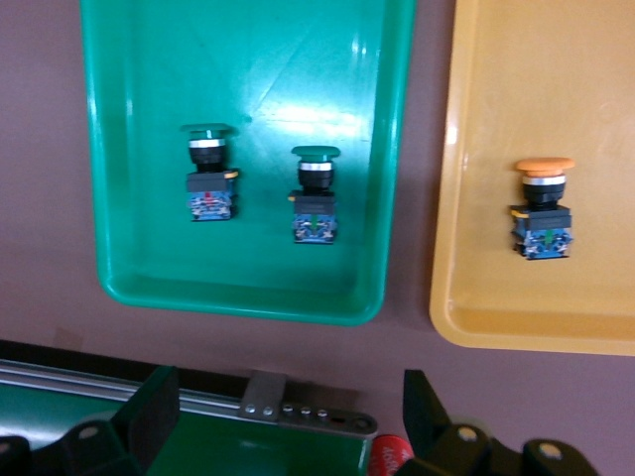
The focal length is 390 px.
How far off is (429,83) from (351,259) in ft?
0.52

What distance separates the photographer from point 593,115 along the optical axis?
0.30m

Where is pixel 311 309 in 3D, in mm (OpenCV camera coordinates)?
(-8, 62, 339)

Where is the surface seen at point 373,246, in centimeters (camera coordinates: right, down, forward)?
(4.5, 0.6, 32.6)

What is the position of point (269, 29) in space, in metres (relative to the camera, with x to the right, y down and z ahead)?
(-0.041, -0.170, 0.307)

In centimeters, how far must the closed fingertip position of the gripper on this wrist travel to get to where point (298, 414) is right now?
17.7

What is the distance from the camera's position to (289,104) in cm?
32.0

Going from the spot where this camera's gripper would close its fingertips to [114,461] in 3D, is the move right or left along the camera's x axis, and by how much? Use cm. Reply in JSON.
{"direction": "left", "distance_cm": 3.9}

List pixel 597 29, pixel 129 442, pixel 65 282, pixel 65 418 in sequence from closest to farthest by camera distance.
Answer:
pixel 129 442 → pixel 597 29 → pixel 65 418 → pixel 65 282

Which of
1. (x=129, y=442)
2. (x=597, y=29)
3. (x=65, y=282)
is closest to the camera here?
(x=129, y=442)

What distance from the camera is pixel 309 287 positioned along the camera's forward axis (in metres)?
0.35

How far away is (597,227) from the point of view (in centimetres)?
32.5

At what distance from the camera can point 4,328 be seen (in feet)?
1.26

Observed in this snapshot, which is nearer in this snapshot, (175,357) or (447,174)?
(447,174)

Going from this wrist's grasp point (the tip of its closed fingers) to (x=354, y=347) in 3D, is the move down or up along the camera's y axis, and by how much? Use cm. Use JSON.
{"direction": "down", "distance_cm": 4.2}

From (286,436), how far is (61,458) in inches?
9.43

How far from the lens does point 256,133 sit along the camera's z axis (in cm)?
32.8

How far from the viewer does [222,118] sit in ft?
1.07

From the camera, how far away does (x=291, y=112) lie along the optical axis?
0.32 meters

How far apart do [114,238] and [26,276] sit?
0.11m

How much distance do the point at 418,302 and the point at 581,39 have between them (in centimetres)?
24.6

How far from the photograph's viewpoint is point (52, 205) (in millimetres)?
352

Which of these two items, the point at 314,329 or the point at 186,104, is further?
the point at 314,329

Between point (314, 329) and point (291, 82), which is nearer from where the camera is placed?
point (291, 82)

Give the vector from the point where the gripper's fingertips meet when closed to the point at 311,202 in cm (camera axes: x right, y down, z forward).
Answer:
(0.4, -8.9, 14.3)

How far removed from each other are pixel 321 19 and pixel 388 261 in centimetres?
20.7

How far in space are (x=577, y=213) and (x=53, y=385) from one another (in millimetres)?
466
